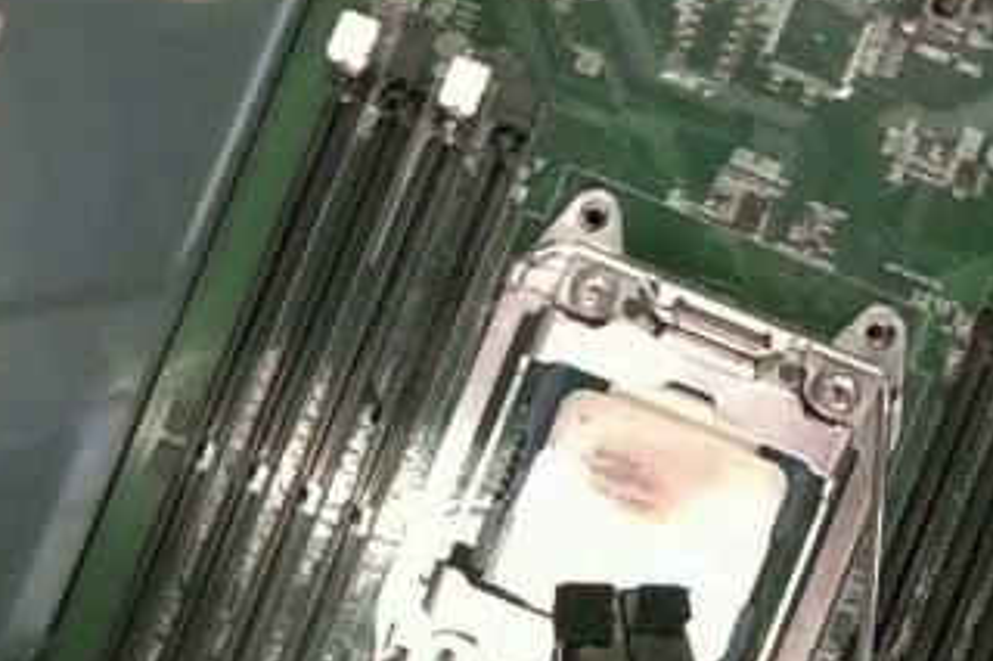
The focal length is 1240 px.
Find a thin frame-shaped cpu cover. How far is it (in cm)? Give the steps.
Pixel: (634, 414)
Edges: (446, 436), (841, 593)
Span in the image = √((841 - 446)² + (593 - 436)²) = 425 px
Physical span ≈ 7.6 cm
Depth = focal length · physical span / span in the image = 1240 · 7.6 / 425 = 22.2 cm
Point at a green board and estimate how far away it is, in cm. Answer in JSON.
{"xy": [814, 150], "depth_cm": 22.5}
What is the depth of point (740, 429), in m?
0.21
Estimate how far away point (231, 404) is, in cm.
22.2
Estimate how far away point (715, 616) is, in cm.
21.4
